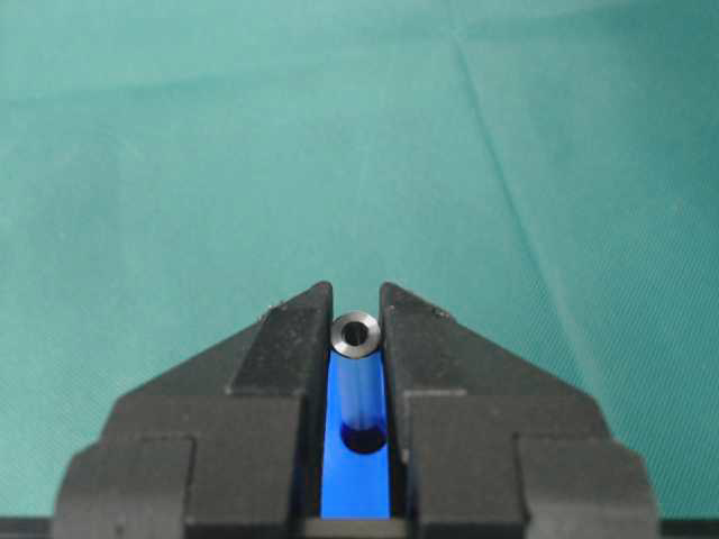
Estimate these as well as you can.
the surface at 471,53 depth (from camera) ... 338 mm
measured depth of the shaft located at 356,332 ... 147 mm
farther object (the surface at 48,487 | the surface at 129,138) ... the surface at 129,138
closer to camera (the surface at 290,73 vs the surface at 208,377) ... the surface at 208,377
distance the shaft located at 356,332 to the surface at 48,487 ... 151 mm
